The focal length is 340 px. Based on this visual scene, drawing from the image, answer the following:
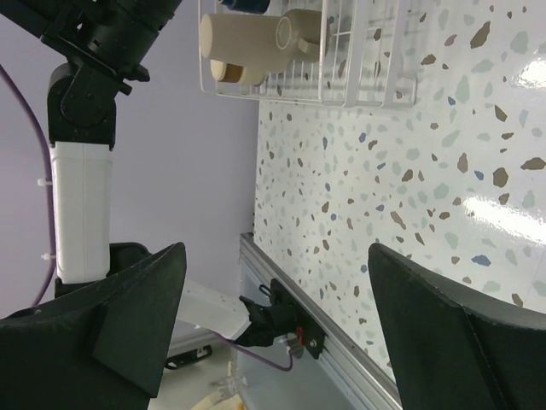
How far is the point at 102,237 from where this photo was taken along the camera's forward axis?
15.36 inches

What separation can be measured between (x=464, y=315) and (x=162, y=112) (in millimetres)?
737

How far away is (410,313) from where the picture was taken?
102 mm

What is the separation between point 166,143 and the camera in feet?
2.424

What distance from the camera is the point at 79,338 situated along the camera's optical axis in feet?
0.232

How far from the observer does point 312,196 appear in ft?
2.001

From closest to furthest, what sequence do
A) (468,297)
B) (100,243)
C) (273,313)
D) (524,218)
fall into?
(468,297), (524,218), (100,243), (273,313)

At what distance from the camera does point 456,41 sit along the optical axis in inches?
13.52

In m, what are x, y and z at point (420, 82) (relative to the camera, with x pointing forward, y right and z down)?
(0.387, 0.163, -0.148)

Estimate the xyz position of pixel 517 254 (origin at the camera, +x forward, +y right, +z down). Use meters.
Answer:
(0.319, 0.229, 0.043)

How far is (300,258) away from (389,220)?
0.257m

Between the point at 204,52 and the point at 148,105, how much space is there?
247 mm

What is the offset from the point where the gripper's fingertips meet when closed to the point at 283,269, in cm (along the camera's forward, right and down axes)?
(59.8, 1.0, 11.4)

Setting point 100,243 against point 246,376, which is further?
point 246,376

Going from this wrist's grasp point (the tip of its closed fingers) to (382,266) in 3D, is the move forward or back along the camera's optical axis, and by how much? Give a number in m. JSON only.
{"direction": "back", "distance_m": 0.019}

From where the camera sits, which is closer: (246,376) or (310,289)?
(310,289)

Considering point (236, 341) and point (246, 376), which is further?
point (246, 376)

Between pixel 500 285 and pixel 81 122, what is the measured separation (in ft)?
1.450

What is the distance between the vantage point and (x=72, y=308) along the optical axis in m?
0.077

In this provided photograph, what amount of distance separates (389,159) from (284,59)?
0.238 metres

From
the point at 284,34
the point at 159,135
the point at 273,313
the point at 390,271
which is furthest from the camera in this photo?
the point at 159,135

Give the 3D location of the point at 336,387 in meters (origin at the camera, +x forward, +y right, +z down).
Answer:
(0.616, 0.105, 0.327)

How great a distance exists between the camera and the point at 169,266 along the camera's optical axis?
0.416ft

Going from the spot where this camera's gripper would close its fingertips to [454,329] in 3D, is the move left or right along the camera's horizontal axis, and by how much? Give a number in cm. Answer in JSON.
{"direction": "right", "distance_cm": 4.2}

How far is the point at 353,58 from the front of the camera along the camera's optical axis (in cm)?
33.2

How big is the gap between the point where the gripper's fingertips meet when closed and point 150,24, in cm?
27.2
